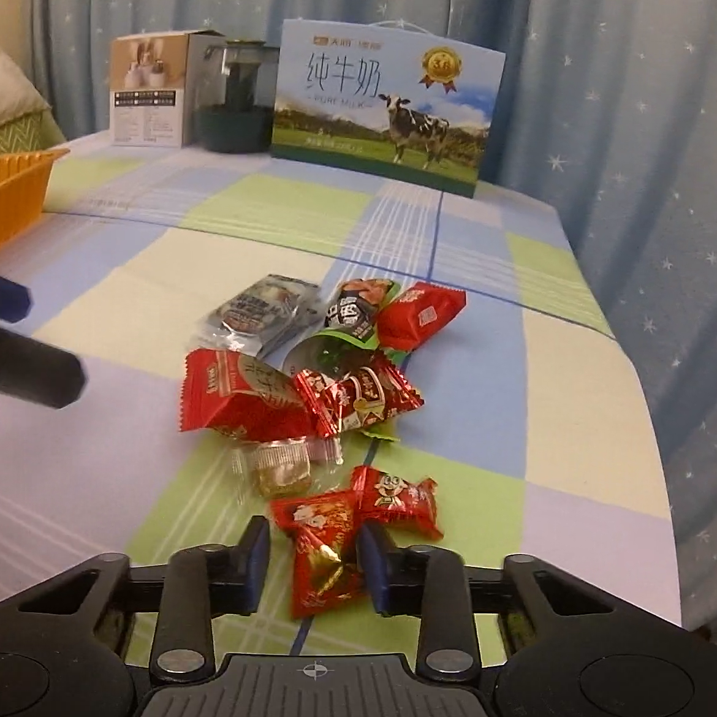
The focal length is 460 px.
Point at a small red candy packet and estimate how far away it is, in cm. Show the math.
Pixel: (426, 306)
Opposite edges: (402, 292), (435, 333)
Apparent span = √((435 − 402)² + (333 − 292)²) = 53 px
True span ≈ 3.1 cm
Depth = focal length × true span / apparent span = 460 × 3.1 / 53 = 26.9 cm
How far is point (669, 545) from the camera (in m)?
0.182
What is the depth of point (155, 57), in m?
0.473
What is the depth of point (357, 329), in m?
0.224
